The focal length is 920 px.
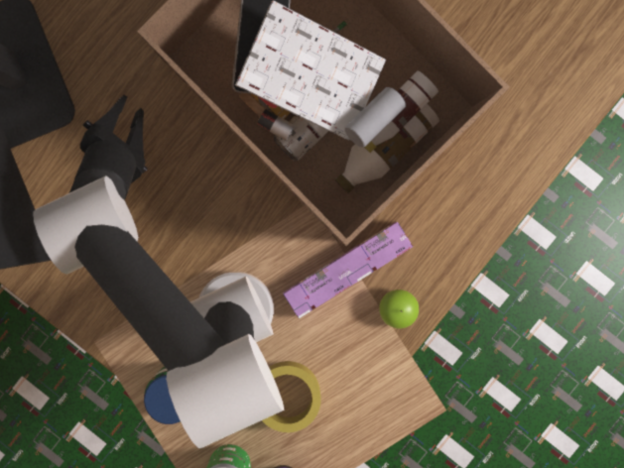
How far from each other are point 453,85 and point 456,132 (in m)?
0.228

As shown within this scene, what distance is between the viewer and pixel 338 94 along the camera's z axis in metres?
1.294

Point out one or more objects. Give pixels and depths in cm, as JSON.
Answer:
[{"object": "cylinder", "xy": [375, 117], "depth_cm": 127.6}, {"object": "book", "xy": [310, 69], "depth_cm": 127.6}]

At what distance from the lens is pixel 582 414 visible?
2.213 meters

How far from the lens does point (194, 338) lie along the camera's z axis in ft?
3.256

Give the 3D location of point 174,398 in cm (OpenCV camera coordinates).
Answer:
(-14.3, 17.1, 95.1)

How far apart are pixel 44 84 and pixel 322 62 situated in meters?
0.459

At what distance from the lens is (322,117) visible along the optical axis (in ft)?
4.231

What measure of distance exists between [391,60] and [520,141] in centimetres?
23.7

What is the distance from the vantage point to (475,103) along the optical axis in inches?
55.53

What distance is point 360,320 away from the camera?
1.449m

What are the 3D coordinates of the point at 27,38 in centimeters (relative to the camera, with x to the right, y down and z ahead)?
(-44.7, -30.8, 142.5)

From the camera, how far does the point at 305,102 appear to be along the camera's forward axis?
4.196 ft

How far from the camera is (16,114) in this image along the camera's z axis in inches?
56.17

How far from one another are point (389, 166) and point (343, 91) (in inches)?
6.11
